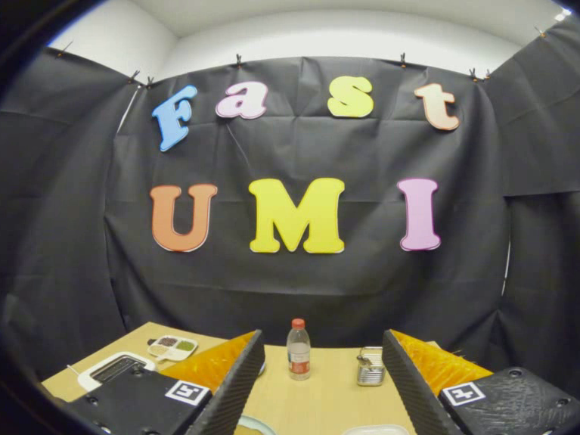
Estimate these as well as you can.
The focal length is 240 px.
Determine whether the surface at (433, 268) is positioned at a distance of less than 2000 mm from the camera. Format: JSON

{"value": true}

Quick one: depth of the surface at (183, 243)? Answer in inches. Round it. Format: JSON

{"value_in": 38}

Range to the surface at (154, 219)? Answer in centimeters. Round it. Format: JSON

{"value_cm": 98}

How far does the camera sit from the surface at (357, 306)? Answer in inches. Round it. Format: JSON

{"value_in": 34}

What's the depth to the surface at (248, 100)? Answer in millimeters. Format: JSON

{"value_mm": 972}

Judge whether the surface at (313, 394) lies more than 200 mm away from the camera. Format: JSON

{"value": true}

